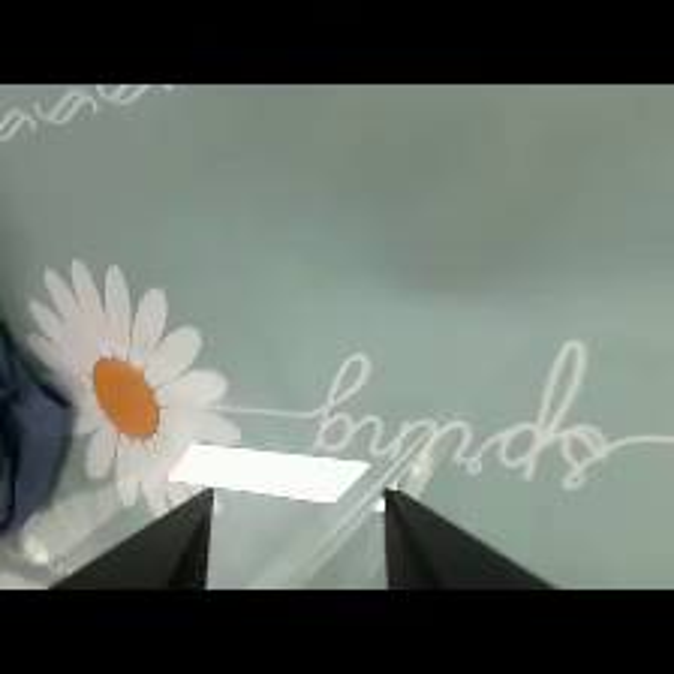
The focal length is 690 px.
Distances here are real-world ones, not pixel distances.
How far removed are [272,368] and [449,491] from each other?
0.247ft

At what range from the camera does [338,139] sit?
0.20 metres

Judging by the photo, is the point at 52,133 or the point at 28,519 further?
the point at 28,519

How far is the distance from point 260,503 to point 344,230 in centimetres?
12.6

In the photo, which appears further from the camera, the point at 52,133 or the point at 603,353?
the point at 52,133

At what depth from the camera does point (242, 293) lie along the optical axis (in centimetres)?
24.3

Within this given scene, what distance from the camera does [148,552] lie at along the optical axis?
0.483ft

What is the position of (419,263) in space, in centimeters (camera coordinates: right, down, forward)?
(3.7, -3.2, 20.0)

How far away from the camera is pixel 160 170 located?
0.787 feet

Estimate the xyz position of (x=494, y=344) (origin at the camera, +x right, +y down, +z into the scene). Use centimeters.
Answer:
(5.8, -0.9, 19.7)

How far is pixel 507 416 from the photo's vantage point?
20.5 cm

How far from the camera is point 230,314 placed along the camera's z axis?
250 millimetres

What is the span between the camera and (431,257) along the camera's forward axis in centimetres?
19.8

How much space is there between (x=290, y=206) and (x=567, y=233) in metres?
0.08

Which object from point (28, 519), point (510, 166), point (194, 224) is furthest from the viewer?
point (28, 519)

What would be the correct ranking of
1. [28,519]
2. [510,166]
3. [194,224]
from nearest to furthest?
[510,166]
[194,224]
[28,519]

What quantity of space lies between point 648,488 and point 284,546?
146 mm

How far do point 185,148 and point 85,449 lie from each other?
0.17m

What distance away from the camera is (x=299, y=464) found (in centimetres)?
26.3

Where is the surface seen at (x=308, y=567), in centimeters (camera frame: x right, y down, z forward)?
(0.6, 8.0, 28.4)

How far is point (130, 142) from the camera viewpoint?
24.2 centimetres

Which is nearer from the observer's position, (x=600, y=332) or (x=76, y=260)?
(x=600, y=332)

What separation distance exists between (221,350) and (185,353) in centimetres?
2.0
